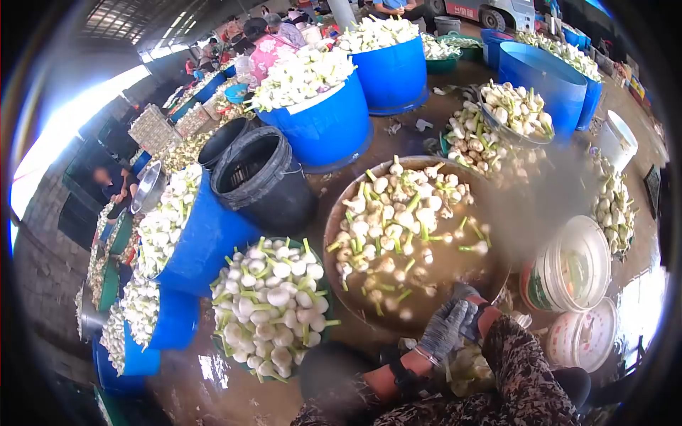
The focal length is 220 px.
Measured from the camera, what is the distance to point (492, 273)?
561 millimetres

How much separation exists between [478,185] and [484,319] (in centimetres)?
49.2

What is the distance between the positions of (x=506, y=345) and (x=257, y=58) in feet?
5.452

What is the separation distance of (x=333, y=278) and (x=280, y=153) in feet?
1.514

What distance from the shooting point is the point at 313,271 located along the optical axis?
0.680 metres

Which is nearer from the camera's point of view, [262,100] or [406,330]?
[406,330]

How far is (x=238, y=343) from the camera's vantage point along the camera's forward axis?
0.592 m

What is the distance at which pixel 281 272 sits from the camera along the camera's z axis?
660 millimetres

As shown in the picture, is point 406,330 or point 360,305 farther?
point 360,305

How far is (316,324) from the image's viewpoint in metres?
0.618

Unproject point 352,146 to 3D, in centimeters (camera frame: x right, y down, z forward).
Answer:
(5.4, -36.3, 108.4)

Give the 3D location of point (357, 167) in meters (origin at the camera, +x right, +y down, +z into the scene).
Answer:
(0.077, -0.261, 1.135)

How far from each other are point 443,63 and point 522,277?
1.702 m

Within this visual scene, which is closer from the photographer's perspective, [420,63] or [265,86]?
[265,86]

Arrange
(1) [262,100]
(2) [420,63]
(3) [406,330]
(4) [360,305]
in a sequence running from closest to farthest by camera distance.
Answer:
(3) [406,330], (4) [360,305], (1) [262,100], (2) [420,63]

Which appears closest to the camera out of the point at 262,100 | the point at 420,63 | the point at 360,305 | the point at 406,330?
the point at 406,330

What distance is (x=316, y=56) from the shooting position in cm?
81.9

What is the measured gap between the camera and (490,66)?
1277mm

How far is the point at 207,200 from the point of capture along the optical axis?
0.731 metres

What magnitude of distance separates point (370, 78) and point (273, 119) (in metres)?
0.544

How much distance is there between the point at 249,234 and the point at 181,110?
10.535 ft

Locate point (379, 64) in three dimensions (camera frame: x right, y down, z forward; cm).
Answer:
(19.1, -78.1, 90.9)

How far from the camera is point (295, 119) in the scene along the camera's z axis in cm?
84.1
